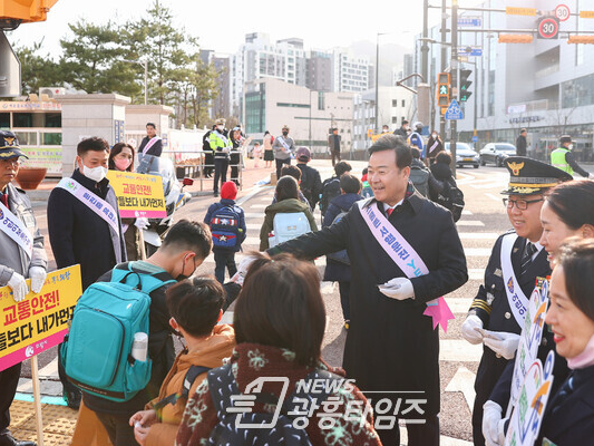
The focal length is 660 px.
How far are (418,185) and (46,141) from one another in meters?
20.4

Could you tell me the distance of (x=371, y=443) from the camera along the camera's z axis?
6.68 ft

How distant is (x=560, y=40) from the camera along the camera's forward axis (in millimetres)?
68966

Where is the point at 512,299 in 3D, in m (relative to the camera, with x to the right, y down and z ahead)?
(1.04, 0.37, 3.15)

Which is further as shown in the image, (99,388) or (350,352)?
(350,352)

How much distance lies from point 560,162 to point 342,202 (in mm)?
9575

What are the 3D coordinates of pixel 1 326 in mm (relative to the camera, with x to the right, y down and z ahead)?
(-1676, 585, 3756)

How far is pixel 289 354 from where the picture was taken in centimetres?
195

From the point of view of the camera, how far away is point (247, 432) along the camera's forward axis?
194 centimetres

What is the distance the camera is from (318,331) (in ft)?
6.46

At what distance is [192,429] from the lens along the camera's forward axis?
204 centimetres

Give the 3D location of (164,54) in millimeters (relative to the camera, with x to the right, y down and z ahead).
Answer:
(-8938, -11386, 44403)

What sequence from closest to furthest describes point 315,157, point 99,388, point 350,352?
point 99,388 → point 350,352 → point 315,157

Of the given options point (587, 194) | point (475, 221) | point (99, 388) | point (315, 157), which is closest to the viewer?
point (587, 194)

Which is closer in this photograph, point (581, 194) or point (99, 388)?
point (581, 194)

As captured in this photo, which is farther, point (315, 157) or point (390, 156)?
point (315, 157)

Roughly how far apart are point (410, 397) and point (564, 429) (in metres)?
1.78

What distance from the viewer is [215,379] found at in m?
2.02

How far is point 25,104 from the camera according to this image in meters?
29.3

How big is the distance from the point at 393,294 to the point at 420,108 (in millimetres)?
24302

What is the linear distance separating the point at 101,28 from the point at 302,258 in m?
39.6

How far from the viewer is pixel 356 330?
375cm

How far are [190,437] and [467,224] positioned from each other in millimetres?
13136
